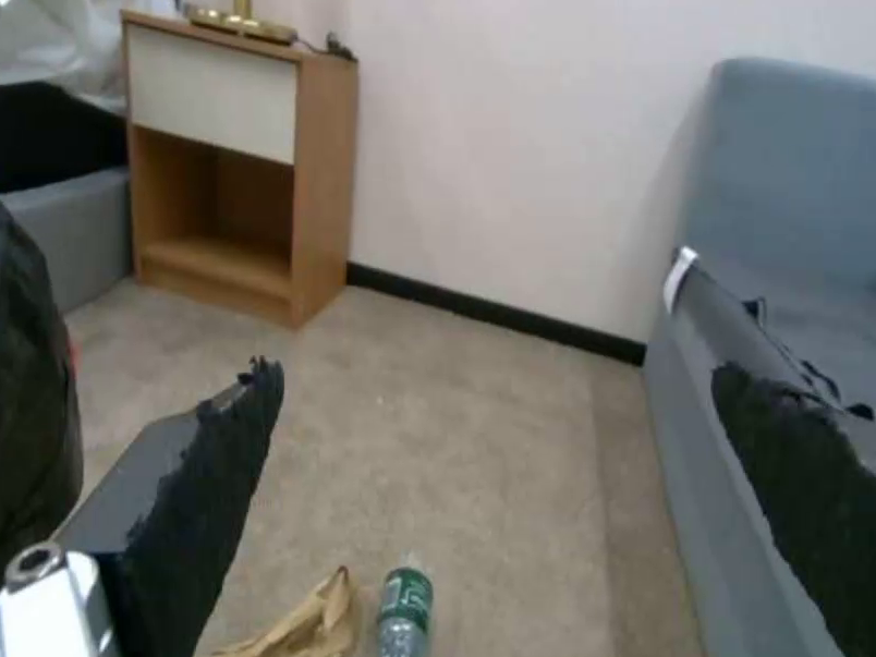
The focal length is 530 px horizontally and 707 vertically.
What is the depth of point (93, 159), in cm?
112.3
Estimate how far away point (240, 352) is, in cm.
107.7
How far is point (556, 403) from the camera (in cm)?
115.1
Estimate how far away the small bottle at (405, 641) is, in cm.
56.2
